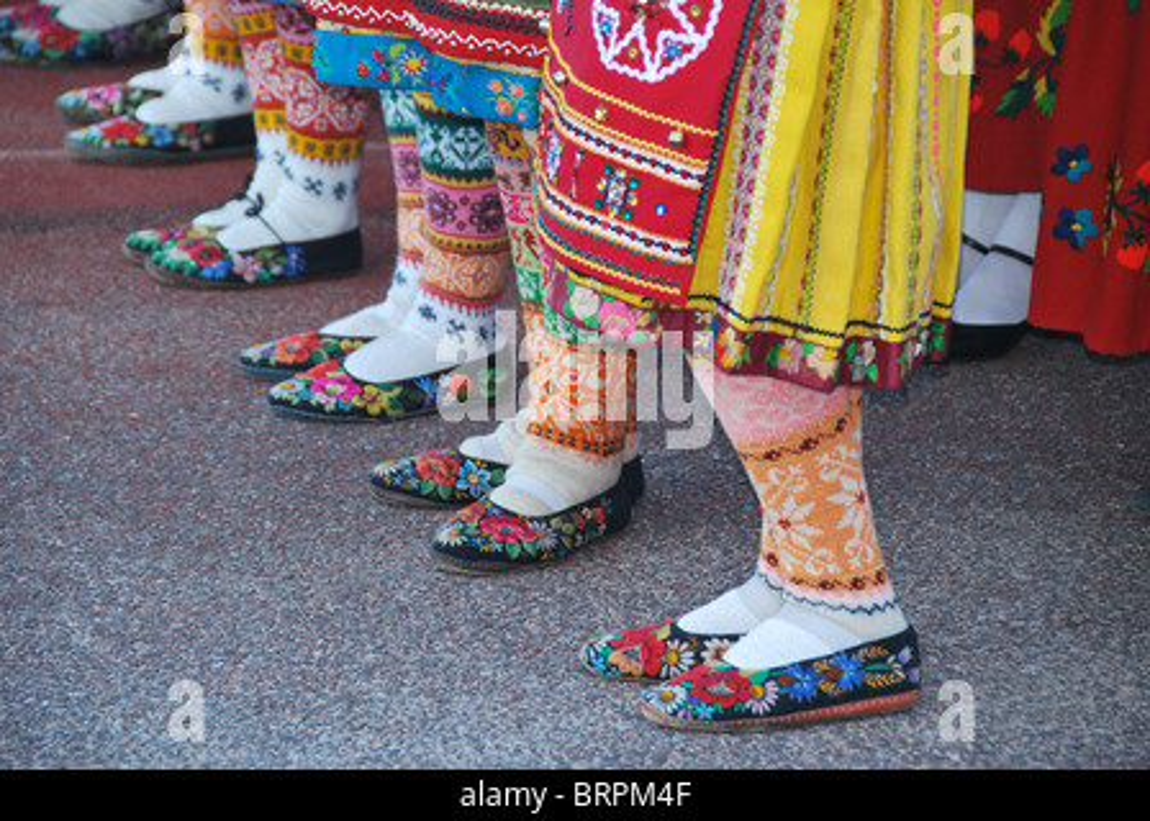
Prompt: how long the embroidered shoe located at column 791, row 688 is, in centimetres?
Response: 24

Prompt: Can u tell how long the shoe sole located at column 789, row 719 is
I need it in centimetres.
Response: 24

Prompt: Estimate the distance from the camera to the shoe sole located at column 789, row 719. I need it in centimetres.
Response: 214

